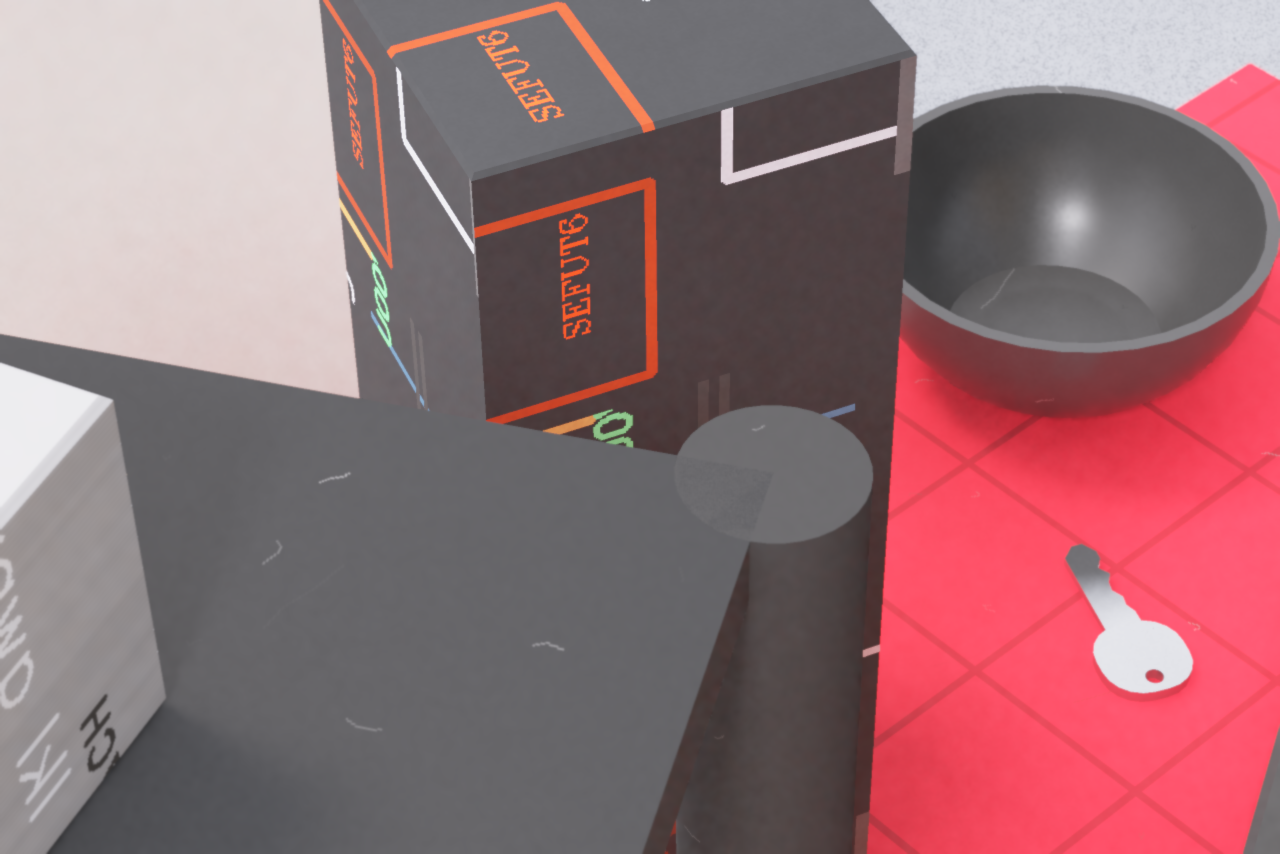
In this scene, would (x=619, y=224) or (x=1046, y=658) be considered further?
(x=1046, y=658)

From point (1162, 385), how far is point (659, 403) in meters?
0.209

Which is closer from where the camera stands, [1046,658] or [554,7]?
[554,7]

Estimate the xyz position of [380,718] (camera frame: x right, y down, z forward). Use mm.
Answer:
(-23, 25, 264)

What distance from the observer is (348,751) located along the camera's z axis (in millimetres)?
262

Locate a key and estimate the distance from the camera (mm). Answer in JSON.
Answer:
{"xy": [1128, 638], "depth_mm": 632}

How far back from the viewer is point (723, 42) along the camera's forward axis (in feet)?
1.493

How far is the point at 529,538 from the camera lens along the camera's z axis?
0.920ft

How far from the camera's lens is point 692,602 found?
0.900 feet

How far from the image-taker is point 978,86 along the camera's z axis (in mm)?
2029

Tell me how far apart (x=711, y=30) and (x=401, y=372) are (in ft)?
0.290

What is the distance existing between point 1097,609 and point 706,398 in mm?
183

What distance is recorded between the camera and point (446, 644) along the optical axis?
271 millimetres

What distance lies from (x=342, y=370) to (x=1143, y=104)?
0.321 meters

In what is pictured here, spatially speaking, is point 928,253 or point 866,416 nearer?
point 866,416

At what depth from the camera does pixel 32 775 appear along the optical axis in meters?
0.247

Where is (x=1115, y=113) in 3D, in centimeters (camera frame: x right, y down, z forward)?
(11.1, -7.3, 70.6)

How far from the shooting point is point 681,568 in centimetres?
27.7
